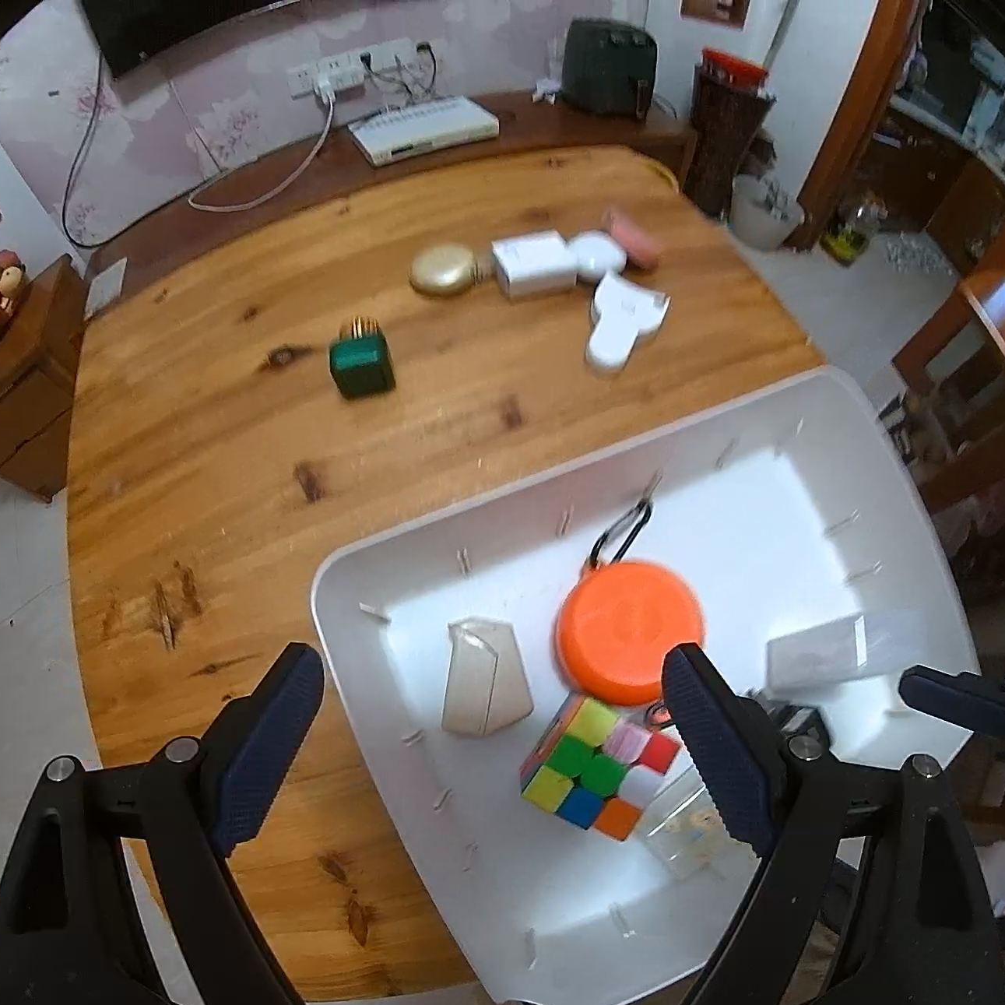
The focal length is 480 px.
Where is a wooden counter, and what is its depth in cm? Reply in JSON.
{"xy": [214, 483], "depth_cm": 28.9}
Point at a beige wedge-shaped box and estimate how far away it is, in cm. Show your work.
Pixel: (482, 686)
Endpoints: (447, 675), (527, 681)
Span in pixels = sqrt((527 - 447)^2 + (681 - 675)^2) = 80 px
Real span: about 4.0 cm
Depth = focal length * real span / span in pixels = 480 * 4.0 / 80 = 24.0 cm
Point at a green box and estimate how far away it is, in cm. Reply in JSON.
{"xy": [362, 361], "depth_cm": 27.4}
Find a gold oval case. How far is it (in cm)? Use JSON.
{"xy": [446, 268], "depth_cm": 32.4}
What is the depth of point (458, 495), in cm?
28.4
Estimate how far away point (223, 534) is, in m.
0.278
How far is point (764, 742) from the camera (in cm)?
7.2
